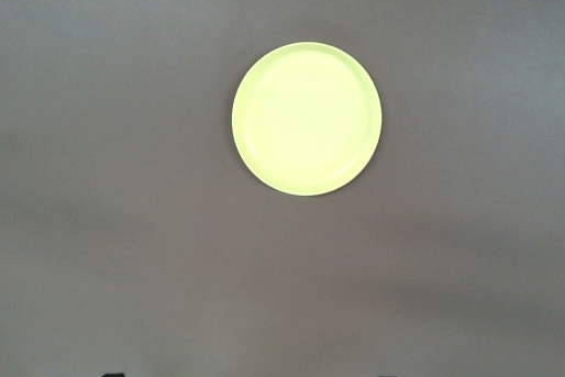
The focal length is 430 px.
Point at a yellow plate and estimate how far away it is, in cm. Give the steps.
Position in the image: (307, 107)
Endpoints: (306, 42), (306, 195)
Apparent size = 195 - 42 = 153 px
Real size ≈ 18.8 cm
Depth = focal length · real size / apparent size = 430 · 18.8 / 153 = 52.8 cm
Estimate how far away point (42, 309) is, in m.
0.647
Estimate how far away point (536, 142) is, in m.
0.535
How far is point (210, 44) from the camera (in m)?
0.517
